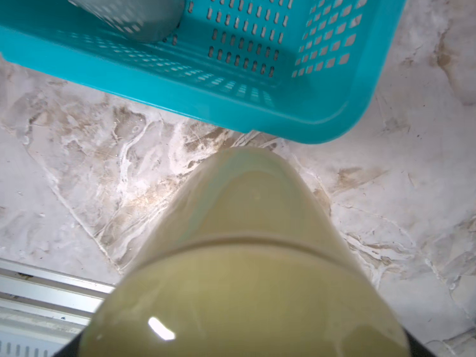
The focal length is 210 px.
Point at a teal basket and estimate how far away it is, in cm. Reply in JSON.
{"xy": [269, 61], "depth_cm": 21.3}
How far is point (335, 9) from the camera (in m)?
0.16
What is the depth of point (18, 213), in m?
0.24
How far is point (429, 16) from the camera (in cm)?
21.4
